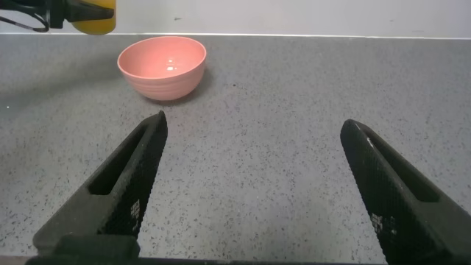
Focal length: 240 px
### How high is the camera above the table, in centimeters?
26.0 cm

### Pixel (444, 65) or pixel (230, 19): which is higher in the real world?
pixel (230, 19)

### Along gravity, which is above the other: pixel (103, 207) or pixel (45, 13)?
pixel (103, 207)

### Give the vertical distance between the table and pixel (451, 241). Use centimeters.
19.6 cm

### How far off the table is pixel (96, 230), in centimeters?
19.7 cm

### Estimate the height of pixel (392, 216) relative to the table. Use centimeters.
18.3 cm

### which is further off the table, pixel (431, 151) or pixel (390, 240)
pixel (390, 240)

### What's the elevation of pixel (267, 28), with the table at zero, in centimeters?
2.0 cm

